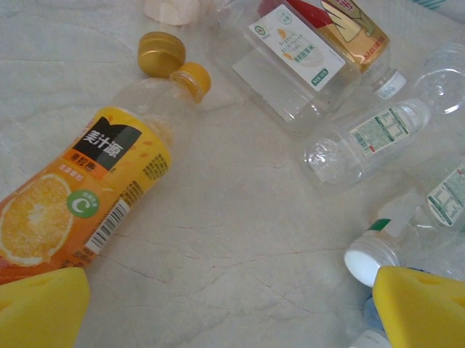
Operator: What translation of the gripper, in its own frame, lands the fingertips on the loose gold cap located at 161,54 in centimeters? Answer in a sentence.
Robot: The displacement from the fingertips to the loose gold cap located at 161,54 in the end-effector frame is 5.4 cm left, 5.9 cm up and 18.2 cm forward.
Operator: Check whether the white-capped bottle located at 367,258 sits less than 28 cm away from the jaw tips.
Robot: yep
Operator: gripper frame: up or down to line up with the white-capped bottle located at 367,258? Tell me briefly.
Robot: Shift down.
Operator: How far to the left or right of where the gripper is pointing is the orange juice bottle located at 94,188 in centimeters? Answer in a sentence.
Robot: With respect to the gripper tips, the lateral displacement of the orange juice bottle located at 94,188 is 7.6 cm left.
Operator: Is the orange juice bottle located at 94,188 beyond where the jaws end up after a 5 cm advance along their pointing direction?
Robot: yep
